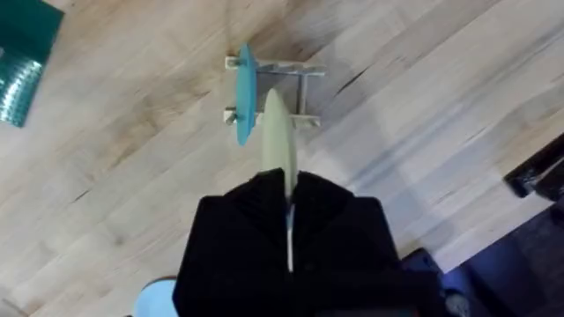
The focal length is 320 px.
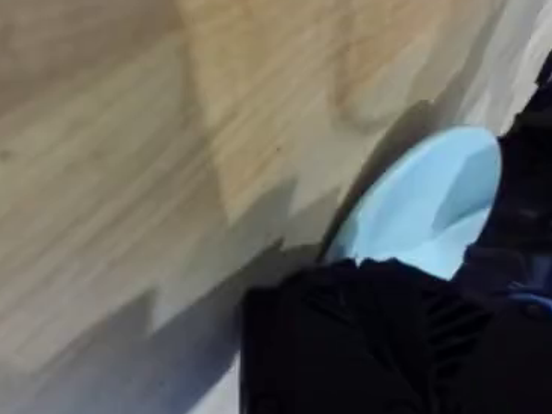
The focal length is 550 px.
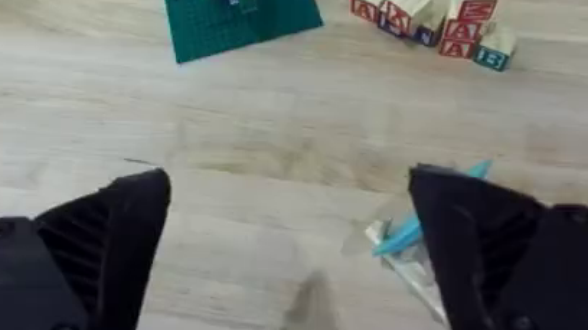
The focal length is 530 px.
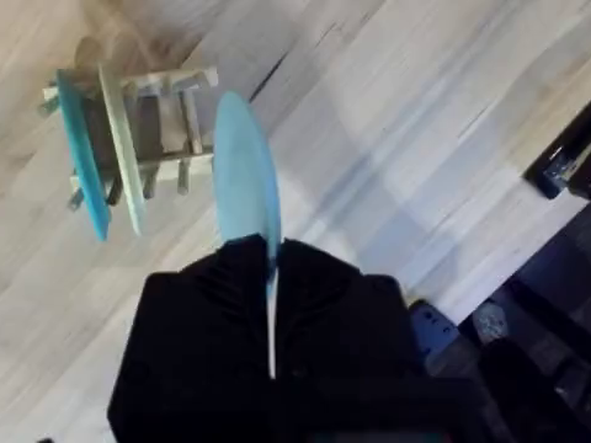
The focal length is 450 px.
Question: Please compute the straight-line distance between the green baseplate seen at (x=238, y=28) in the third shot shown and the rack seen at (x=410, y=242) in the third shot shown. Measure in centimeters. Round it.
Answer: 31 cm.

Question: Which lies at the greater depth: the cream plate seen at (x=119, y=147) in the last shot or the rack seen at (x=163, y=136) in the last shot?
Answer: The rack.

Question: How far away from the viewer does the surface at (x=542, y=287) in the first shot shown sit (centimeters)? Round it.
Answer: 170 cm.

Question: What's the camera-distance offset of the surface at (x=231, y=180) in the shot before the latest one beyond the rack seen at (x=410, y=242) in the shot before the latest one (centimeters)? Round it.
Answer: 12 cm.

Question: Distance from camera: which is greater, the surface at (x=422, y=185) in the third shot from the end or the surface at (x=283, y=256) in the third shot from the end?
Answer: The surface at (x=422, y=185) in the third shot from the end.

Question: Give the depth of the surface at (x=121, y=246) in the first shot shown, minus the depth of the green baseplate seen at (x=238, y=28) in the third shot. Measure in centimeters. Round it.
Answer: -8 cm.

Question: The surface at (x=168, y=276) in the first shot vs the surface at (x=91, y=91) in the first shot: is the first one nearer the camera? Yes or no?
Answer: No.

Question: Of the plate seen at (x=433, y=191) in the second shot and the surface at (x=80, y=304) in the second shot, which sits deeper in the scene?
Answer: The plate seen at (x=433, y=191) in the second shot.

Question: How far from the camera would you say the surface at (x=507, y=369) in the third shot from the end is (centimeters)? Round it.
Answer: 13 cm.

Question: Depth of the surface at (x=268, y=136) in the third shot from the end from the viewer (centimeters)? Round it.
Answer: 12 cm.

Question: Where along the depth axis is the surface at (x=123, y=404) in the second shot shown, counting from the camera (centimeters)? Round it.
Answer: 12 cm.

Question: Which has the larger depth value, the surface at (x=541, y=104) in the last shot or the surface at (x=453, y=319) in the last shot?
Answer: The surface at (x=453, y=319) in the last shot.

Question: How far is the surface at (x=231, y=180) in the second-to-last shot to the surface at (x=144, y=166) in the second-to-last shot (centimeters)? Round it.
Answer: 9 cm.

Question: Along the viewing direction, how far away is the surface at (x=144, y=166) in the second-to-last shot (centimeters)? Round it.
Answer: 51 cm.

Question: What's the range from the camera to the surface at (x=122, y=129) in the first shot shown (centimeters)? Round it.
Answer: 43 cm.

